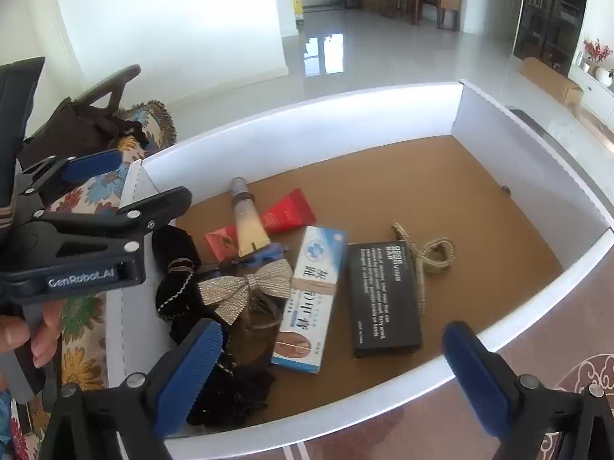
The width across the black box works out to 5.7 cm.
